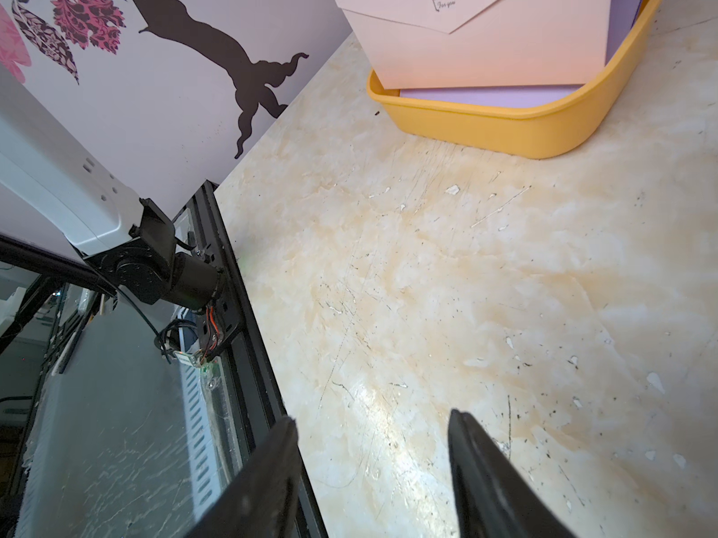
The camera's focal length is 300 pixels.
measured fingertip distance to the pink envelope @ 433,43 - 12.0 in
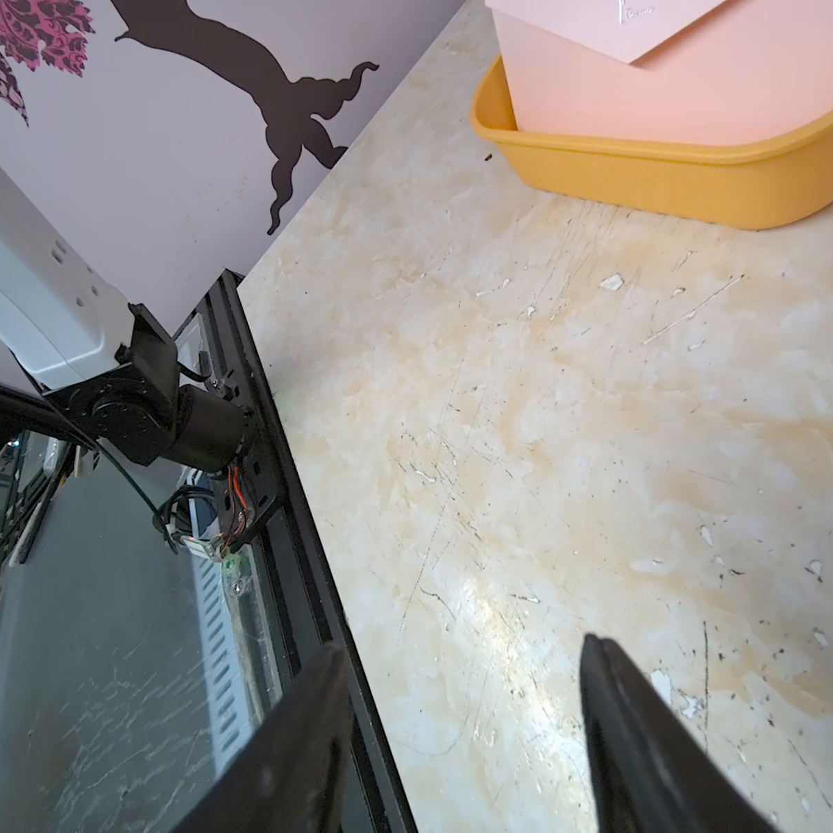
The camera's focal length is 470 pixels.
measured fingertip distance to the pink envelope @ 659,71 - 12.5 in
